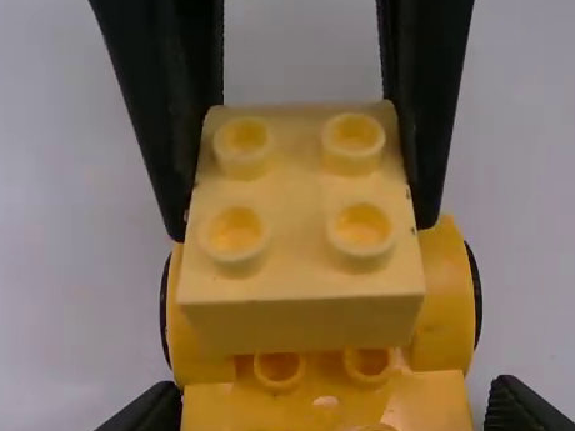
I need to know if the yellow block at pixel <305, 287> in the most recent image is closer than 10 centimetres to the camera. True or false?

True

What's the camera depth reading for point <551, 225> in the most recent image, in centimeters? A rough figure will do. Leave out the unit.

13

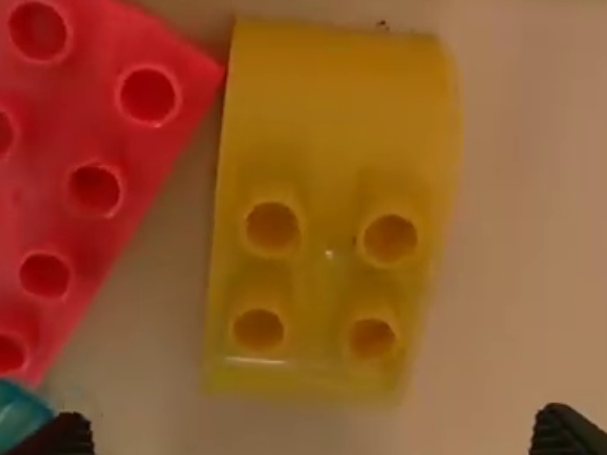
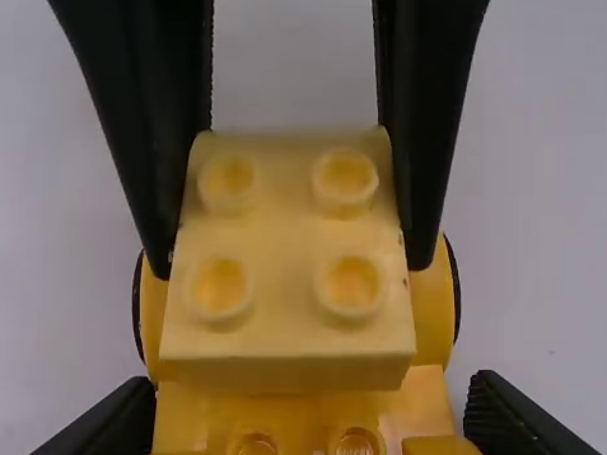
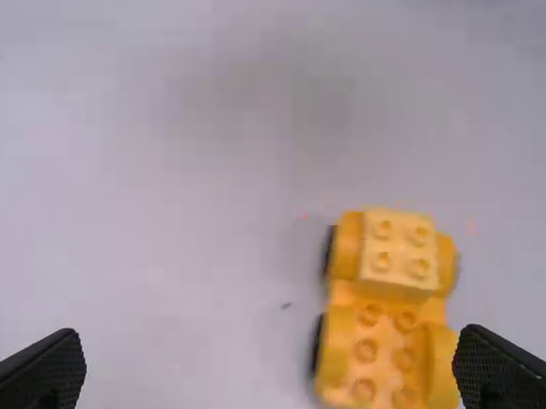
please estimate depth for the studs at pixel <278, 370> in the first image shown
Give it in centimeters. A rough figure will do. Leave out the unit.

8

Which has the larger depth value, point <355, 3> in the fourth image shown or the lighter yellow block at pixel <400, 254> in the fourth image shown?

point <355, 3> in the fourth image shown

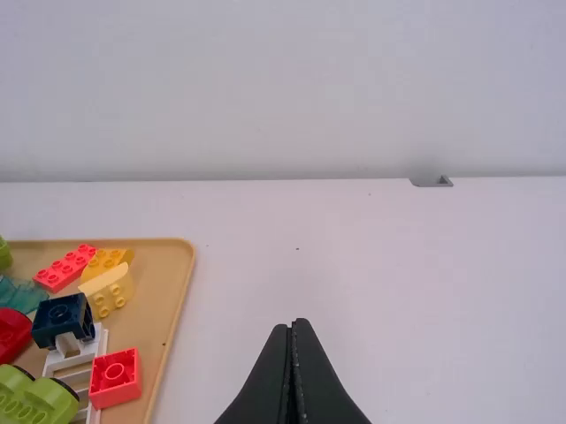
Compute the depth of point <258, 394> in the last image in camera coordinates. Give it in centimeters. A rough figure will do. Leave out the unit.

6

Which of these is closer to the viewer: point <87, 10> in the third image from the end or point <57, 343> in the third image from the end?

point <87, 10> in the third image from the end

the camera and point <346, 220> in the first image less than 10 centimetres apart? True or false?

True

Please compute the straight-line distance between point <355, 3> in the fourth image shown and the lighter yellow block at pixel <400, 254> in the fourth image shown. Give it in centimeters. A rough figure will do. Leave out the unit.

29

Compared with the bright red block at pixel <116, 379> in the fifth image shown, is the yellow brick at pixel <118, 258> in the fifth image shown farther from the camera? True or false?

True

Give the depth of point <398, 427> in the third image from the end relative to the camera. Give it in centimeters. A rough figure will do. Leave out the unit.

8

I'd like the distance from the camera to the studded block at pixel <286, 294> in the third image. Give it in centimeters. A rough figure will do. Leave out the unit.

7

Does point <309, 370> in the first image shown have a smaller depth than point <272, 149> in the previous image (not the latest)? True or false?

True

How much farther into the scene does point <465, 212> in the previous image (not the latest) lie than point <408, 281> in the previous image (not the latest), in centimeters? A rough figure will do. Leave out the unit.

7

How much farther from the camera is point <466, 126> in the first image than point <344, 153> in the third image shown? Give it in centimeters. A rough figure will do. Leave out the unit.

7

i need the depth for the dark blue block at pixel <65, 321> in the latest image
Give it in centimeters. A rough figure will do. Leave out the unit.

26

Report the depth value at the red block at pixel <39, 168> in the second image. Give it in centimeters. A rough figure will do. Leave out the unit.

10

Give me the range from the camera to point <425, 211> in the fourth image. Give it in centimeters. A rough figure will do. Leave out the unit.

22

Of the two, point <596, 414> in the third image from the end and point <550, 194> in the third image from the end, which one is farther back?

point <550, 194> in the third image from the end

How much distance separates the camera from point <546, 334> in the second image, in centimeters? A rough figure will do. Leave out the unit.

13

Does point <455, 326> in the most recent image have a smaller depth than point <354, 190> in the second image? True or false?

False

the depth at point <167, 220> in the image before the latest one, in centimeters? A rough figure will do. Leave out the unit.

22

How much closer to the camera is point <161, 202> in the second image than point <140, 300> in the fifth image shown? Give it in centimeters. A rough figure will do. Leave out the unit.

23

